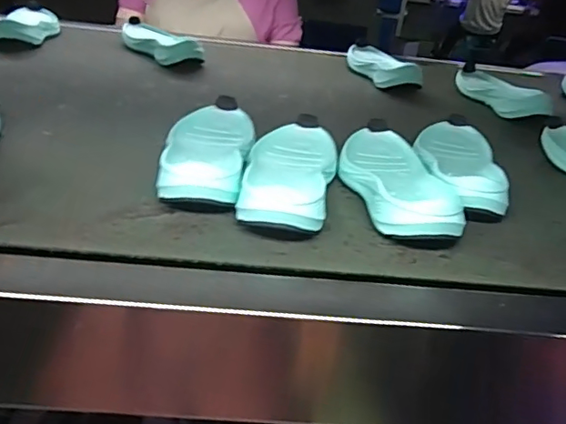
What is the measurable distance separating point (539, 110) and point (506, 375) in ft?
1.226

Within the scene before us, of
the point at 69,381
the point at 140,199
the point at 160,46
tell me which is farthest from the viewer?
the point at 160,46

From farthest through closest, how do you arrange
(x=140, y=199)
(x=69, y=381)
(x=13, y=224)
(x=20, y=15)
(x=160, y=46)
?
1. (x=20, y=15)
2. (x=160, y=46)
3. (x=69, y=381)
4. (x=140, y=199)
5. (x=13, y=224)

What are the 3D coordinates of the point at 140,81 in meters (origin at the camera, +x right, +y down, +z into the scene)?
(-0.197, -0.181, 0.741)

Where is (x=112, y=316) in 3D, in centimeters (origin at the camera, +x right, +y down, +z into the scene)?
(-23.5, 14.4, 73.9)

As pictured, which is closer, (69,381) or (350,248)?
(350,248)

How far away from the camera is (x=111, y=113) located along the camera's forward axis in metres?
0.615

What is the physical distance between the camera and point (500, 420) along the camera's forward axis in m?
0.750

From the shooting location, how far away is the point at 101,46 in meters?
0.864

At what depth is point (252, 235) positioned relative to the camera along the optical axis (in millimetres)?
412

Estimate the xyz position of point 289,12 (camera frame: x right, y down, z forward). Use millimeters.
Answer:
(18, -515, 1379)

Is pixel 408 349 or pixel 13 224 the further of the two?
pixel 408 349

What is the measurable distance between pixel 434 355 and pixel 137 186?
50.3 cm

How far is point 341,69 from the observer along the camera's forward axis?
2.967 ft

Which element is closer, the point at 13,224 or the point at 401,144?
the point at 13,224

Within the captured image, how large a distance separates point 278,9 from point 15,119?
952mm

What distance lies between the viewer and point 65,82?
69.2 centimetres

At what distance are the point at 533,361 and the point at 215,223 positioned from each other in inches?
22.34

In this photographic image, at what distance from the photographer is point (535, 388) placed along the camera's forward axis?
0.756 metres

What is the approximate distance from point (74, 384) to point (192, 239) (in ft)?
1.511

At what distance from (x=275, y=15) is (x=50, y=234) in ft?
3.637

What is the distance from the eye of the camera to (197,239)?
0.397 metres

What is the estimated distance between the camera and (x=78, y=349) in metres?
0.746
